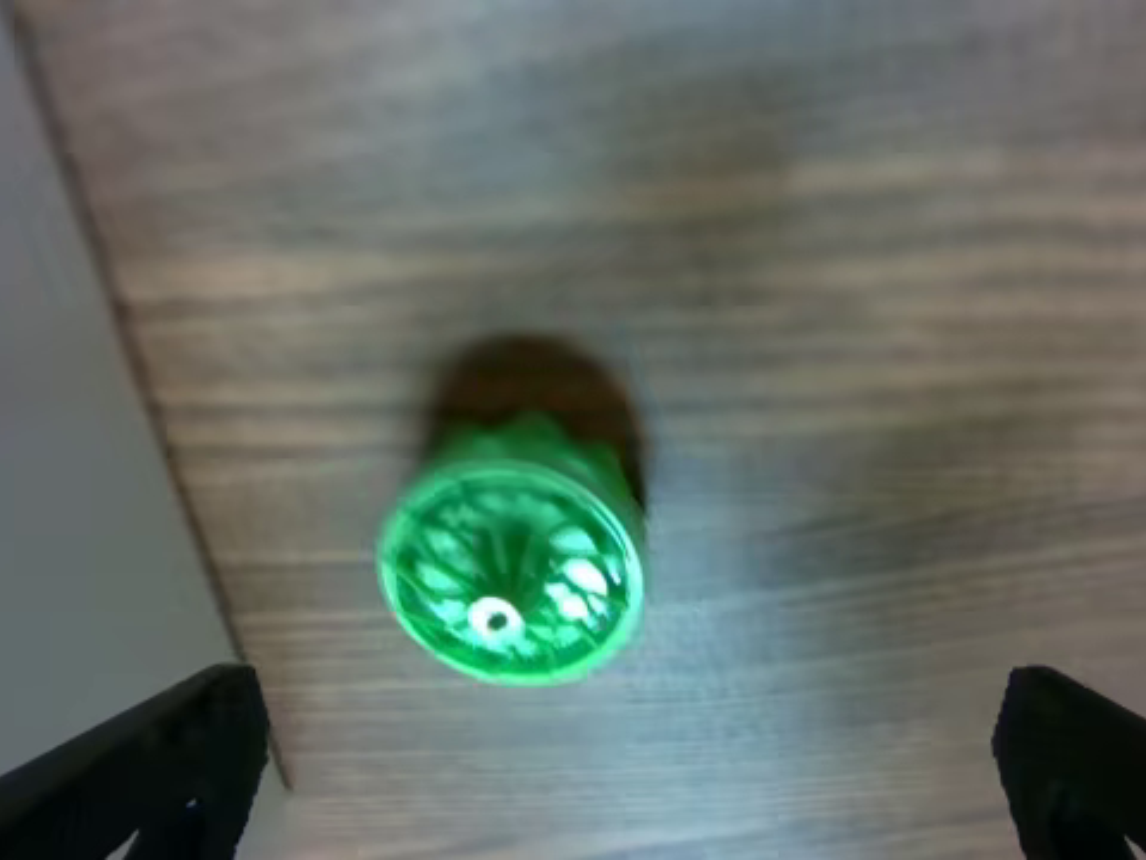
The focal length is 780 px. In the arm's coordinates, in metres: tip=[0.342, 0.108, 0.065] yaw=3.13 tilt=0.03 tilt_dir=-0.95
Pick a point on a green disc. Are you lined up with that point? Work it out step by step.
Green disc: pixel (512, 553)
Spot straight below the gripper: (623, 506)
Error right in the image ~ -0.021 m
Error up in the image ~ -0.008 m
Image right, in the arm's axes = (cos(yaw), sin(yaw)) = (cos(3.13), sin(3.13)) = (-1.000, 0.012)
Image up, in the arm's axes = (-sin(yaw), cos(yaw)) = (-0.012, -1.000)
Move = error right * image right + error up * image up = -0.021 * (-1.000, 0.012) + (-0.008) * (-0.012, -1.000) = (0.021, 0.008) m
Goal = tip + move = (0.342, 0.108) + (0.021, 0.008) = (0.363, 0.116) m
Distance to move = sqrt(0.021**2 + 0.008**2) = 0.022 m
Lined up (within 0.02 m)? 0.022 >= 0.02, so no
